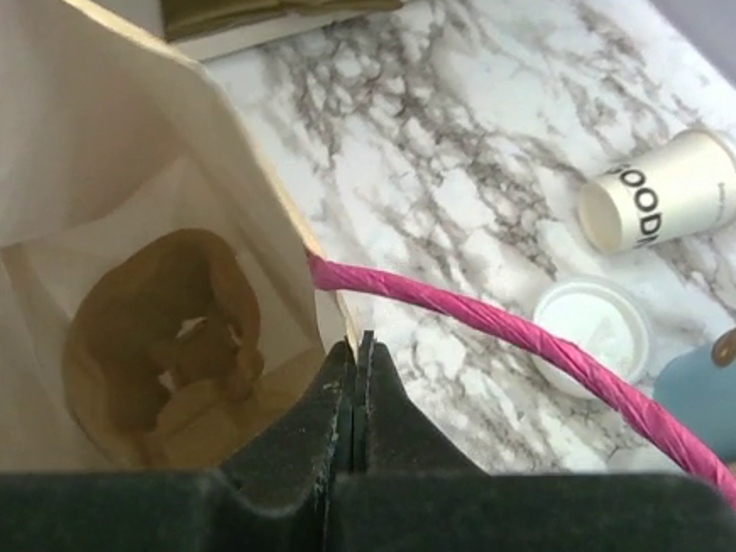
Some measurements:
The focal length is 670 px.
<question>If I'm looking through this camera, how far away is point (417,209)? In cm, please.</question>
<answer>53.9 centimeters</answer>
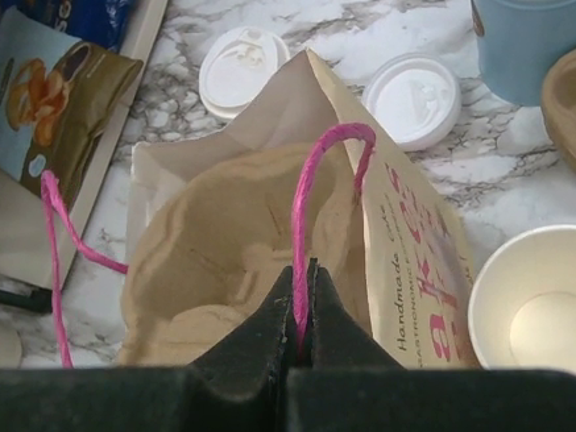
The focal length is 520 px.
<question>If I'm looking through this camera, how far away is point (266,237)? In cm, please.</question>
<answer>25.8 centimeters</answer>
